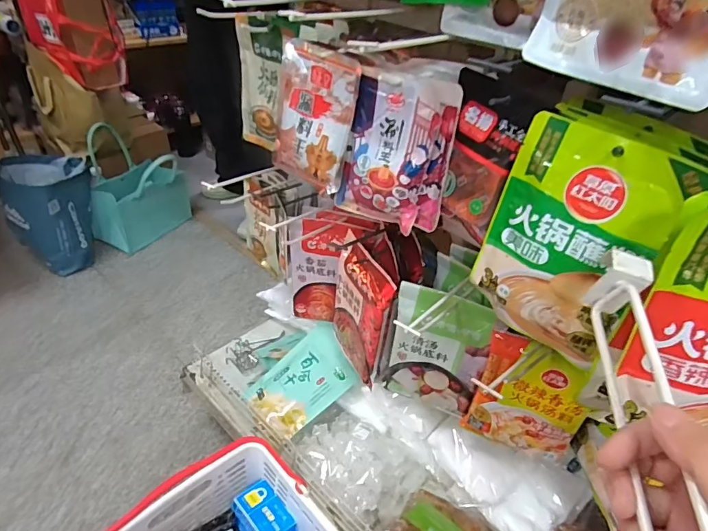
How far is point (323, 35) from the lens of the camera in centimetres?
59.3

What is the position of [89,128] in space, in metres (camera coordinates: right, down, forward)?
(-0.813, -0.421, 1.395)

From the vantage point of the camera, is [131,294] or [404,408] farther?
[131,294]

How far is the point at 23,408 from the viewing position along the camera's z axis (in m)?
1.055

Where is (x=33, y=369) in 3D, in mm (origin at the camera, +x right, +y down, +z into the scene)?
(-812, 264, 1147)

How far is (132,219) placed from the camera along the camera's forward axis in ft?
4.789

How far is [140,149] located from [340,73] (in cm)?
131.0

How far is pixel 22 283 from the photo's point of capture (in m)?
1.384

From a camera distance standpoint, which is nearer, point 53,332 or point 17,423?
point 17,423

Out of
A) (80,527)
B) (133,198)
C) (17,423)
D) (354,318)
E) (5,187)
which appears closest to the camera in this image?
(354,318)

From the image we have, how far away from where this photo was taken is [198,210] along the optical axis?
1716 millimetres

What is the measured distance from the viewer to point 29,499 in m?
0.904

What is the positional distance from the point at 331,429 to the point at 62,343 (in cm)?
83.2

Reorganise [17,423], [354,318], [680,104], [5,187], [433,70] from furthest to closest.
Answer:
[5,187] → [17,423] → [354,318] → [433,70] → [680,104]

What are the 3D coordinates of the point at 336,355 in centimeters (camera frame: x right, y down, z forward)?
(-3.5, 17.5, 88.4)

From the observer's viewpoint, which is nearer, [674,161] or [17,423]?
[674,161]

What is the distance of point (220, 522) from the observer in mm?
777

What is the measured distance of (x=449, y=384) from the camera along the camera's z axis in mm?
712

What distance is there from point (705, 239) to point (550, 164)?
0.152 meters

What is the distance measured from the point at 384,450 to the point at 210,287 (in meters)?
0.830

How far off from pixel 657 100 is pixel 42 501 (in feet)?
3.879

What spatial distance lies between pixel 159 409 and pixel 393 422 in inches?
23.16

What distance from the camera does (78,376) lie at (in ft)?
3.752
